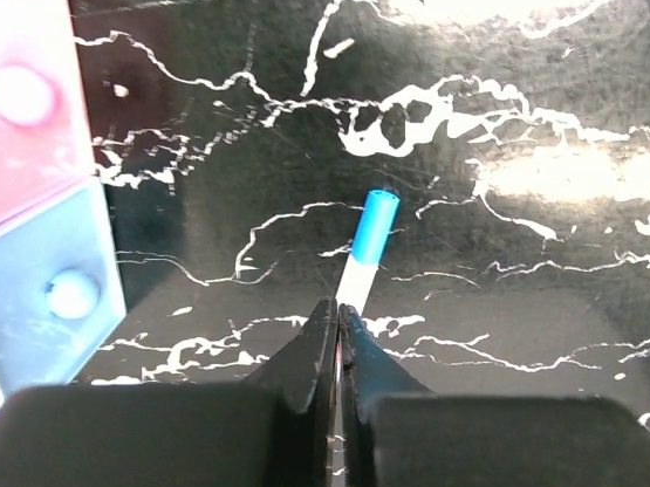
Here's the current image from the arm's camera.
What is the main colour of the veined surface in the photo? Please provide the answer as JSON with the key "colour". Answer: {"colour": "black"}
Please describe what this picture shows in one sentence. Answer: The picture shows a dark gripper above a black surface with white veining, with a blue and white marker-like object near its tips and pink and blue items at the left edge.
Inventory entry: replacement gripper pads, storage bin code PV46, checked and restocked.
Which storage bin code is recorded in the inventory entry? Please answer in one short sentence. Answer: The recorded storage bin code is PV46.
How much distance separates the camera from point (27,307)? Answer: 16.5 cm.
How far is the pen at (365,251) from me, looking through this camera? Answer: 19.5 cm.
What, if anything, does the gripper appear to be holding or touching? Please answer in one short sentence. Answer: The gripper's closed tips overlap the white end of a slim cylindrical object in the view, but it is not clear whether they are touching it.
